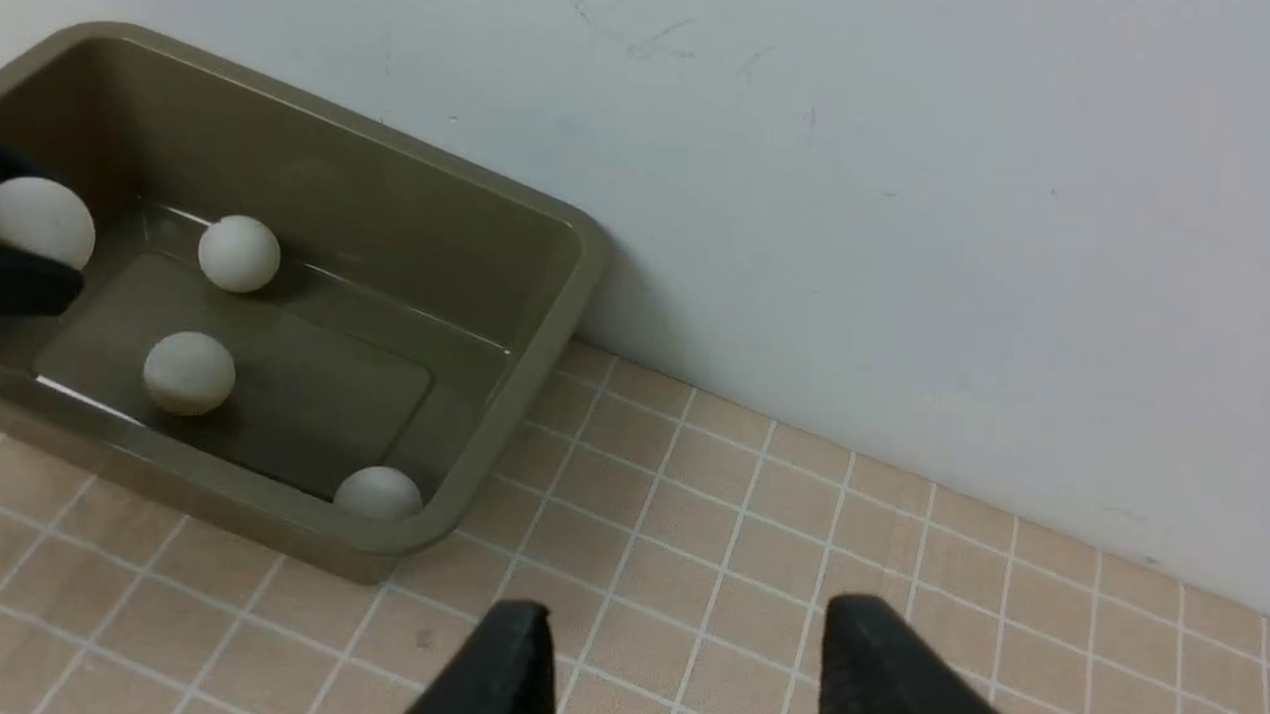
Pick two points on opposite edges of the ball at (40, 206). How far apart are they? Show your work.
Real size ≈ 2.8 cm
Endpoints: (26, 250), (49, 179)
Size in the image = √((49 - 26)² + (250 - 179)²) = 75 px
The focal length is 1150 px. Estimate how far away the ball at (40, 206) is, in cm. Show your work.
Depth = focal length × real size / size in the image = 1150 × 2.8 / 75 = 42.9 cm
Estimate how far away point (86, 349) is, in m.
0.578
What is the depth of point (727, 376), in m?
0.655
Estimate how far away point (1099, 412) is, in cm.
59.2
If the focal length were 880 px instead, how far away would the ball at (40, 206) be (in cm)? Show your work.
Depth = focal length × real size / size in the image = 880 × 2.8 / 75 = 32.9 cm
